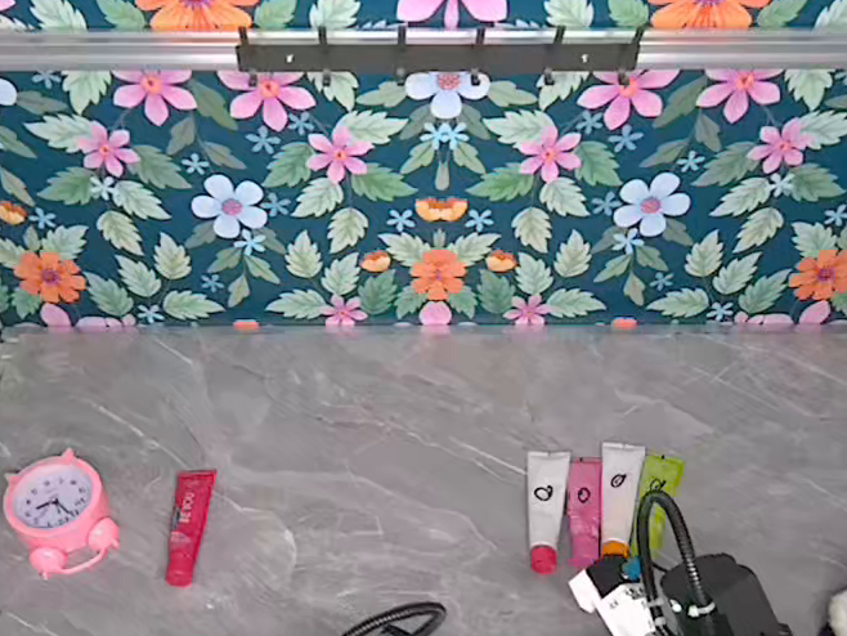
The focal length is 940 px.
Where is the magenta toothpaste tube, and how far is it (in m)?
(195, 492), 1.055 m
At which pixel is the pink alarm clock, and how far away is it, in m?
(57, 505), 1.026 m
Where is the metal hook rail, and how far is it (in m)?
(323, 56), 0.932 m
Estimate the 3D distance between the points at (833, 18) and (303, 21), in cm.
52.7
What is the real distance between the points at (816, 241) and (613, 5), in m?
0.420
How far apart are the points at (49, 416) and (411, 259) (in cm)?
48.5
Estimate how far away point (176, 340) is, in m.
1.228
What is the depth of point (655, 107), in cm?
101.1
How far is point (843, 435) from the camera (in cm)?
112.2
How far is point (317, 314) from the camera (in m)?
1.238
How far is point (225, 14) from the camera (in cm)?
93.2
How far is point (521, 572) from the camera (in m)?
0.984
